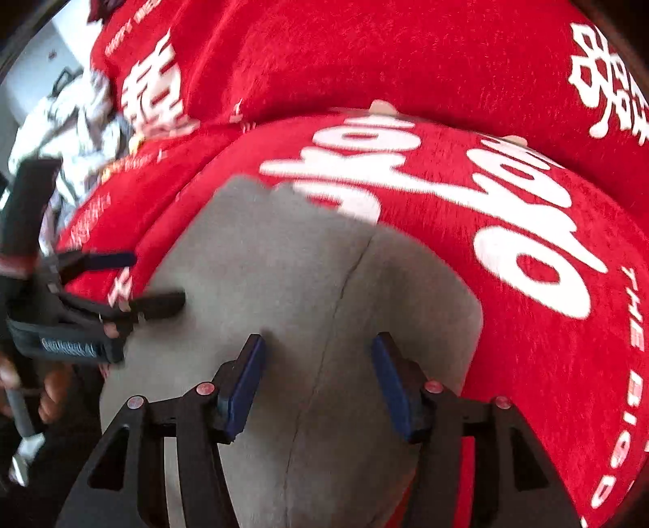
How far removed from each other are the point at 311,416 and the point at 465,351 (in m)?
0.076

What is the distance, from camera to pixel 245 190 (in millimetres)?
201

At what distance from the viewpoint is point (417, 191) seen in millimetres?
202

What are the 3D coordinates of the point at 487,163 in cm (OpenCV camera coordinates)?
(18.9, -12.9, 21.2)

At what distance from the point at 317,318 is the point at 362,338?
0.024 meters

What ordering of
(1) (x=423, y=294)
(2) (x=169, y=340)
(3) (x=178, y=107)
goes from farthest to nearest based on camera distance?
1. (3) (x=178, y=107)
2. (2) (x=169, y=340)
3. (1) (x=423, y=294)

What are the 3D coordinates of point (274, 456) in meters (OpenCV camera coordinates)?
(-0.020, 0.081, 0.091)

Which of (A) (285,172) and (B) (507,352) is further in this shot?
(A) (285,172)

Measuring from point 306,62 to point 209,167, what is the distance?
22.3 centimetres

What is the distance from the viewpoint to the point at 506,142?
0.763 ft

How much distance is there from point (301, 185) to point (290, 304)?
0.500 ft

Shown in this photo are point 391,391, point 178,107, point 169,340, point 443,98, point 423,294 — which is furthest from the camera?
point 178,107

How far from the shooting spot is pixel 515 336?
0.122m

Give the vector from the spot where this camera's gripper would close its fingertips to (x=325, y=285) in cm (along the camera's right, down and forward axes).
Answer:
(0.2, -3.3, 0.1)

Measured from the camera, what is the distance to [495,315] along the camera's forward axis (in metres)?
0.132

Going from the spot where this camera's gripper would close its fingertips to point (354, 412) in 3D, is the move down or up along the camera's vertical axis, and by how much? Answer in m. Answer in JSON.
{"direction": "down", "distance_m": 0.021}

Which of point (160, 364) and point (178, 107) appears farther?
point (178, 107)

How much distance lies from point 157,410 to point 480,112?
389 millimetres

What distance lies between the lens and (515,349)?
0.118m

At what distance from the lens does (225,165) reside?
320 millimetres

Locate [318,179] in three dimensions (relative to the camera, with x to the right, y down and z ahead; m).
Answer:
(0.000, -0.099, 0.239)

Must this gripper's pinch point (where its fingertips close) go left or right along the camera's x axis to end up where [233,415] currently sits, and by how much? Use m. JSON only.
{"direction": "left", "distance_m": 0.028}

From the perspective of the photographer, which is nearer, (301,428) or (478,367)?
(301,428)

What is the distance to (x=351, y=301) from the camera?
0.122 m

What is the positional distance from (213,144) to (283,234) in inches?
15.92

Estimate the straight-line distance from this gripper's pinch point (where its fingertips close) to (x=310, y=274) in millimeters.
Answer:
40

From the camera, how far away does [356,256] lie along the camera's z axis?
0.440 ft
